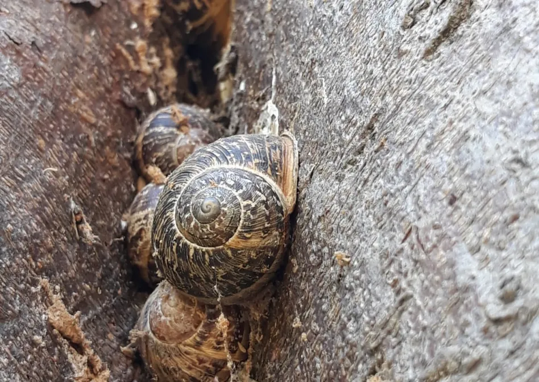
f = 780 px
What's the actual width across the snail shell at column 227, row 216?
3.0 centimeters
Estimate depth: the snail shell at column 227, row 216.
12.7 centimeters
